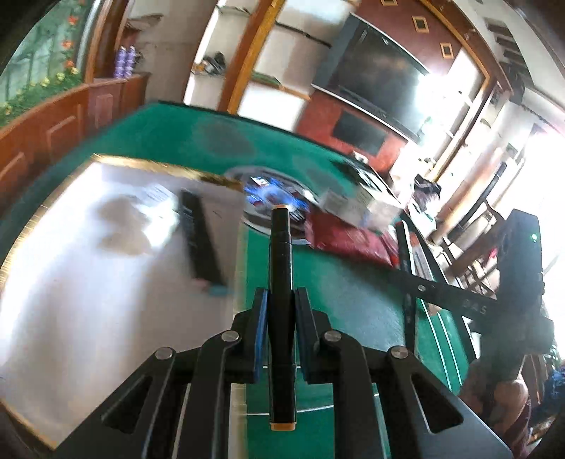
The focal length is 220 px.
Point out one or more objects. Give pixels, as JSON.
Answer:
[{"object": "gold-rimmed white tray", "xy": [35, 219]}]

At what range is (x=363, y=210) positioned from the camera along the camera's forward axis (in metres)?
0.32

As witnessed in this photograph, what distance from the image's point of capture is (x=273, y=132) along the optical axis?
0.61 meters

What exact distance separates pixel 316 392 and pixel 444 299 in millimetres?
140

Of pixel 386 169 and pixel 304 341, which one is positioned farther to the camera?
pixel 386 169

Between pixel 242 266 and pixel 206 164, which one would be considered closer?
pixel 242 266

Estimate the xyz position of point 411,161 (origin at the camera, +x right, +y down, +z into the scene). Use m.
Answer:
(1.348, -0.783, 1.858)

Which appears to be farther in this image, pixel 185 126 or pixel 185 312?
pixel 185 126

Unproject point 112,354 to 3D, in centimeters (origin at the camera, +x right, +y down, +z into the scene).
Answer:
(-13.3, 9.3, 11.3)

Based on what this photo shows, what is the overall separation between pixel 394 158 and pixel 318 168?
1760 millimetres

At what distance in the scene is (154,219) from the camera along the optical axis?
0.672 feet

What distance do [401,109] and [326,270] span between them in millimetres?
1784

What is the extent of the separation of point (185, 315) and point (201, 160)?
0.29m

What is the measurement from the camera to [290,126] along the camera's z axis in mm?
1567

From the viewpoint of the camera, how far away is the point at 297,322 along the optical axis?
0.09m

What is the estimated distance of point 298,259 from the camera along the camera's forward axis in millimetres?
276

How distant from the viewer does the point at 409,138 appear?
156.5 cm

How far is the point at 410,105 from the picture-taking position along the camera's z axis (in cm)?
131.8
